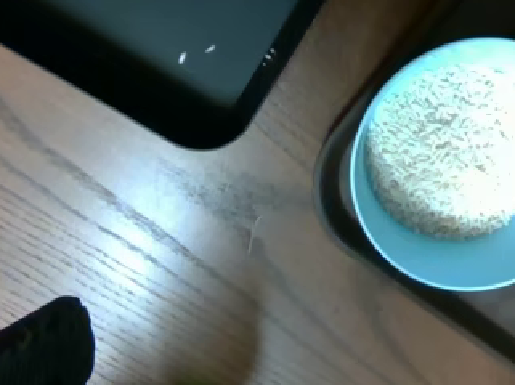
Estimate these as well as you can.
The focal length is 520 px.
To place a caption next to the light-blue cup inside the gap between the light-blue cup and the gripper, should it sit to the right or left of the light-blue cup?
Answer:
left
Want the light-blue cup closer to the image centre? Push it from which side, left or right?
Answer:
right
